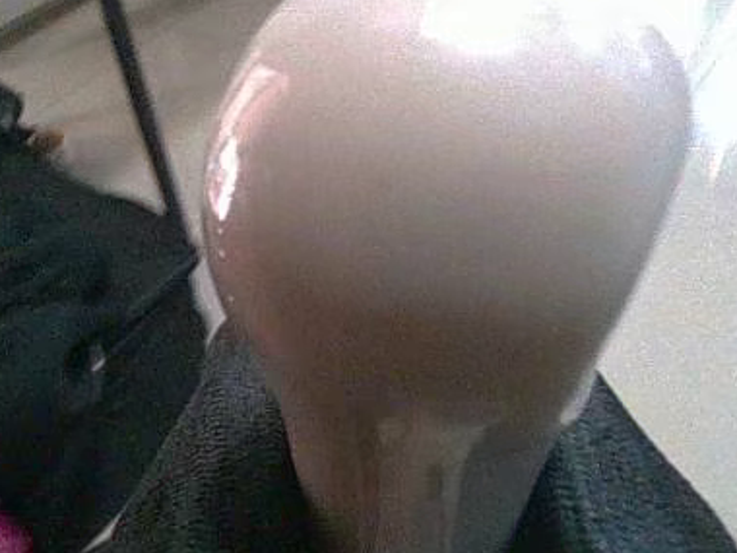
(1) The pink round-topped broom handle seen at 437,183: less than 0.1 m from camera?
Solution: yes
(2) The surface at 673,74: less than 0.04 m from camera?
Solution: no
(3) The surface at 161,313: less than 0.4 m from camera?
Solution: no
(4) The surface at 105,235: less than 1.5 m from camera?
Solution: yes
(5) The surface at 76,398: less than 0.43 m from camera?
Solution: no
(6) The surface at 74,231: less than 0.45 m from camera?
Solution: no
